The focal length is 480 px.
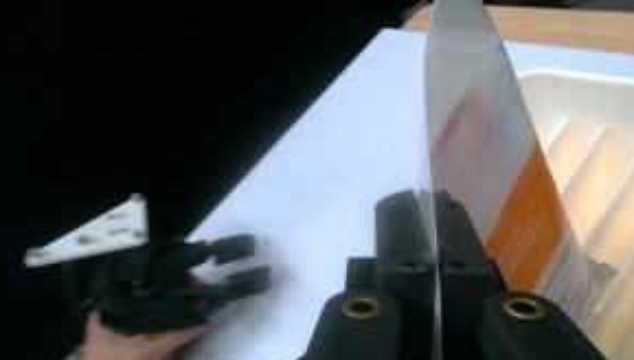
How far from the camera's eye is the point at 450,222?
0.095 meters

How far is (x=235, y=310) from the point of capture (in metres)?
0.444

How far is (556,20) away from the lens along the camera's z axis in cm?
49.6

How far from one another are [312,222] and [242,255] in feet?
0.239

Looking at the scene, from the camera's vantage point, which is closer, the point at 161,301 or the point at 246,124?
the point at 161,301

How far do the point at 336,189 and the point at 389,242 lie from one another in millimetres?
389

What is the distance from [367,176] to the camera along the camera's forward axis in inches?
18.36

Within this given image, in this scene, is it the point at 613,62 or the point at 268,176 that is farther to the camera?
the point at 268,176

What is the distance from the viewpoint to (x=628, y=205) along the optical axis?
0.266m

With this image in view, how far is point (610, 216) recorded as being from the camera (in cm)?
26.2

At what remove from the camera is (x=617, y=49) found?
16.65 inches

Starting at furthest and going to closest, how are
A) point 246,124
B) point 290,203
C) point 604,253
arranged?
point 246,124
point 290,203
point 604,253

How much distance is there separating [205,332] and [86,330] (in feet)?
0.318

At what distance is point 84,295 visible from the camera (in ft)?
1.248

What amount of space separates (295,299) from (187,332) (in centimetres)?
9.1

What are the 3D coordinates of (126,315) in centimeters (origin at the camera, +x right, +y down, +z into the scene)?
(-14.2, 10.2, 36.9)

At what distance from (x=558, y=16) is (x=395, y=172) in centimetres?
25.7

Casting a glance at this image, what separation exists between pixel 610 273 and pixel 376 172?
239 mm

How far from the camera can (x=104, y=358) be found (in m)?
0.387

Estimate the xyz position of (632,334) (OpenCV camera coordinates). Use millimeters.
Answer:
(179, 87, 247)

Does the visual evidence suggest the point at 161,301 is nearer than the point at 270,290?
Yes

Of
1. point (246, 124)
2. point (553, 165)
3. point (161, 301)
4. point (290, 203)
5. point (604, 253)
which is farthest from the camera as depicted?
point (246, 124)

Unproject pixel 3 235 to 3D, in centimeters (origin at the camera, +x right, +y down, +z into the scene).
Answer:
(-40.3, 7.4, 65.6)
